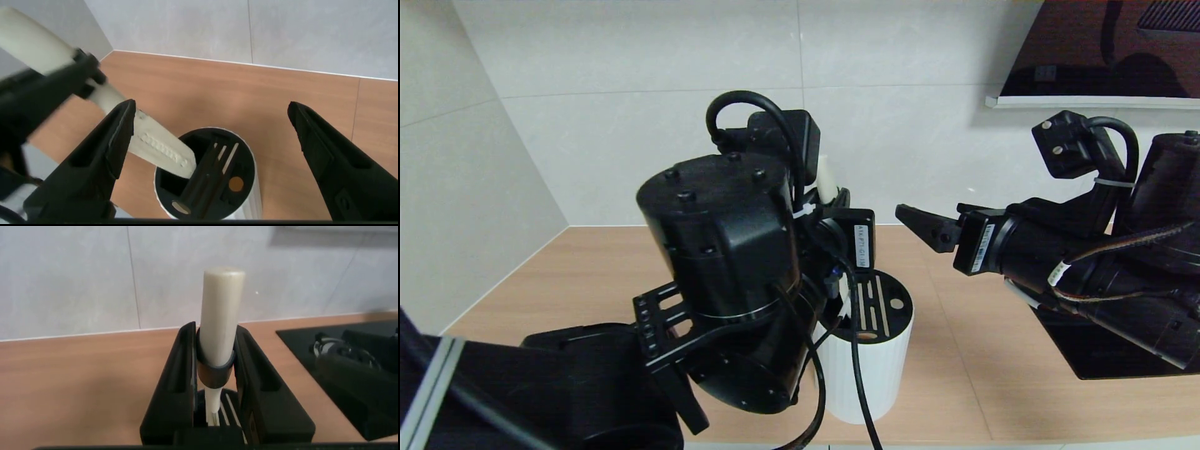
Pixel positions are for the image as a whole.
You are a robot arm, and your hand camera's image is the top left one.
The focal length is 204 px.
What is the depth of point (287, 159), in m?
0.49
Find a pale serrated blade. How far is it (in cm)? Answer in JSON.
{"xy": [160, 148], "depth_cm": 26.1}
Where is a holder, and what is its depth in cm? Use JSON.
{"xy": [251, 186], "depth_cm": 26.5}
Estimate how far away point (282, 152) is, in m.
0.51
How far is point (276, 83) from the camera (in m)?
0.69
